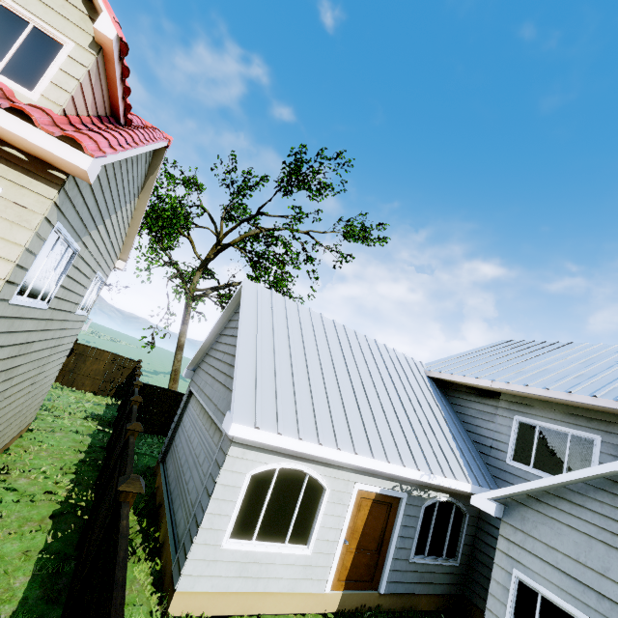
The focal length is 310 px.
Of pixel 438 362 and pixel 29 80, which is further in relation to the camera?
pixel 438 362

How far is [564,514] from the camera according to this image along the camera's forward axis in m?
5.34

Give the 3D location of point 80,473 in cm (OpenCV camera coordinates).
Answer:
(-641, 462, 868)

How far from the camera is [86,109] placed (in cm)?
515

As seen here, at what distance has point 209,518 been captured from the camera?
5.53 m

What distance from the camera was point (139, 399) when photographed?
895cm

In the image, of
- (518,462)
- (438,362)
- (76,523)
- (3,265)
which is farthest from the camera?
(438,362)

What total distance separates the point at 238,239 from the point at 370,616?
769 inches

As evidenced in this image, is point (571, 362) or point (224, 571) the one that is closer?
point (224, 571)

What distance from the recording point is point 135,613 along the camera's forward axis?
5.10 meters

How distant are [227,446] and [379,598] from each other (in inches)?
215

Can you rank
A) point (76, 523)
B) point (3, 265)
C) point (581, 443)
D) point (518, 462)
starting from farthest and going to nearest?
point (518, 462) → point (581, 443) → point (76, 523) → point (3, 265)

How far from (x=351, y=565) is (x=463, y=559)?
13.0ft

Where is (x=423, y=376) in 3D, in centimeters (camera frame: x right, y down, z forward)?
(424, 249, 1145)

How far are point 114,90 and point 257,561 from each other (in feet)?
29.9

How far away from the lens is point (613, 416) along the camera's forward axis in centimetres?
750

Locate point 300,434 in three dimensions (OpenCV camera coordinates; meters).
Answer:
(-0.16, 2.41, 5.96)

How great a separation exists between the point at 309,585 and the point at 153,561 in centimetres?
324

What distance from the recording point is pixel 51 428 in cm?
1073

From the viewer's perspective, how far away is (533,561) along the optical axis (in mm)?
5402

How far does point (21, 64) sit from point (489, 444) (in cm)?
1330

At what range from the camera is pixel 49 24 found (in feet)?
14.5
